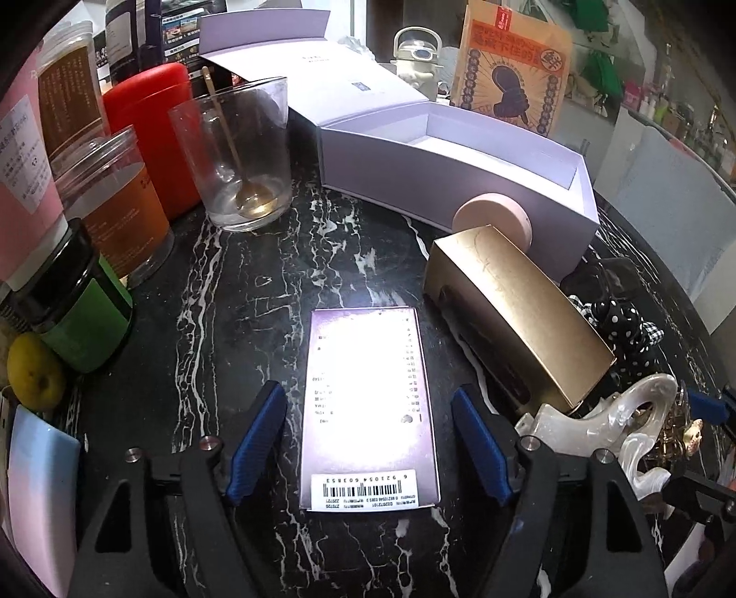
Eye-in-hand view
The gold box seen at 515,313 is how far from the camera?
105 millimeters
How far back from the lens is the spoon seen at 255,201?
178 millimeters
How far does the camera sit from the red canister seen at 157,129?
145 millimeters
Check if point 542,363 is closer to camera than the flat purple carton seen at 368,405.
yes
